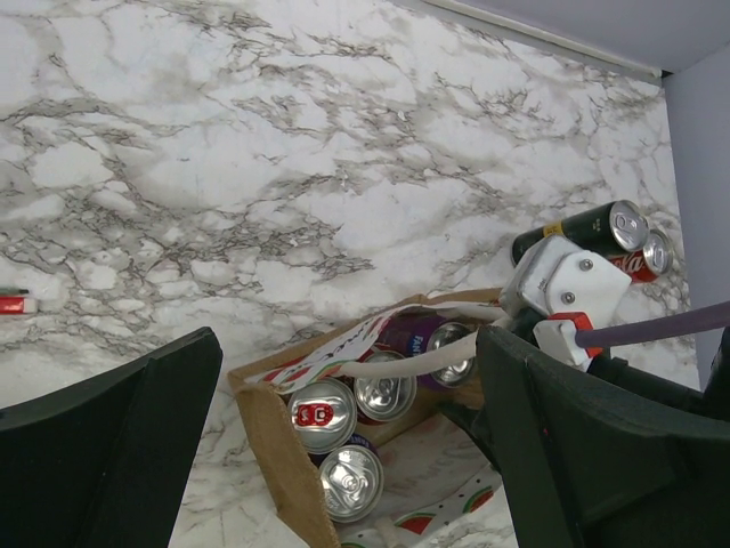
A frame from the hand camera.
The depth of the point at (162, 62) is 17 in.
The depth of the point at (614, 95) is 27 in.
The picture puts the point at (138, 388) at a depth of 4 in.
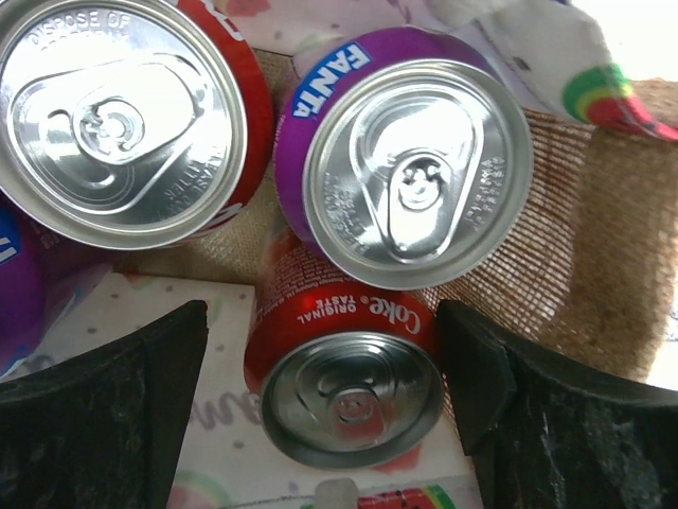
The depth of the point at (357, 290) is 4 in.
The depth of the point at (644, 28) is 8 in.
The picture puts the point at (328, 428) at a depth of 5 in.
